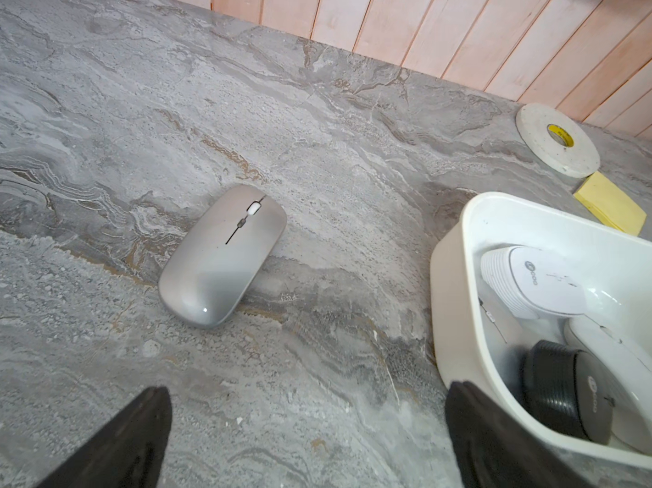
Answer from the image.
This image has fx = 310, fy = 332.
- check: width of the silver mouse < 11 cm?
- Yes.
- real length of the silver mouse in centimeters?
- My estimate is 10.4 cm.
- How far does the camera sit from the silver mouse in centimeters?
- About 21.0 cm.
